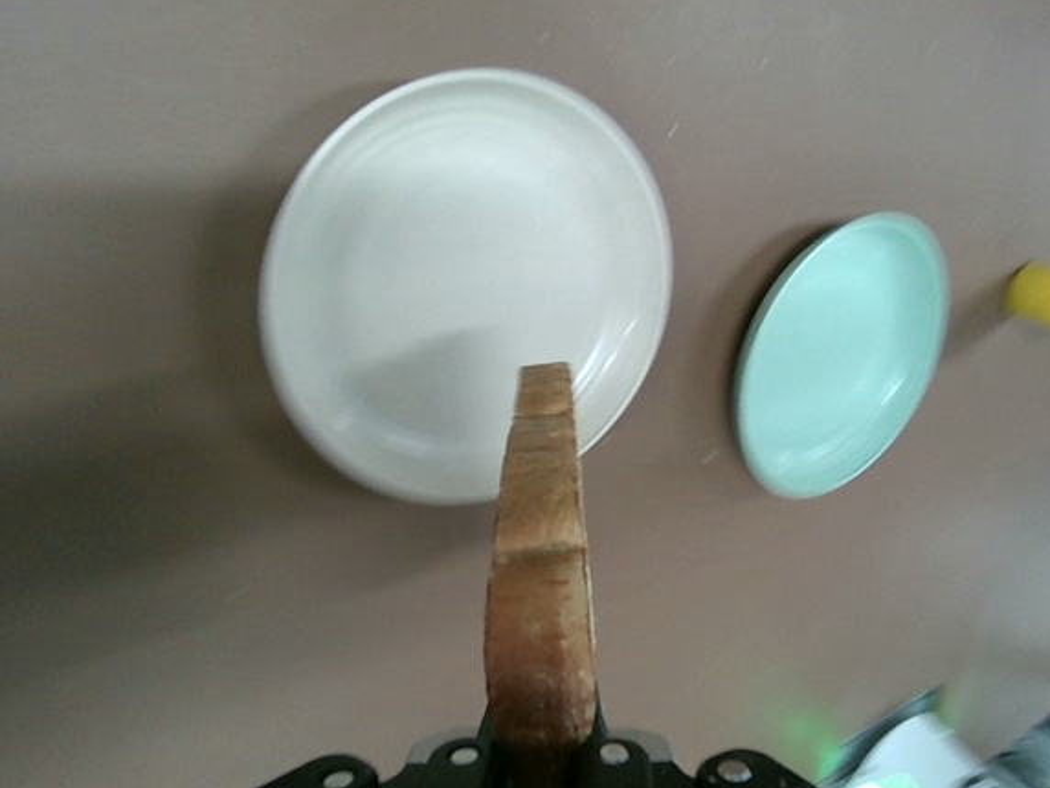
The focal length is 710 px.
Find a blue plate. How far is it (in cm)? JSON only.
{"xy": [841, 348], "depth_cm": 51.6}
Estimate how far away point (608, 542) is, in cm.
47.1
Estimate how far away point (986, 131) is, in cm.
52.8
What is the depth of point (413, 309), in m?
0.322
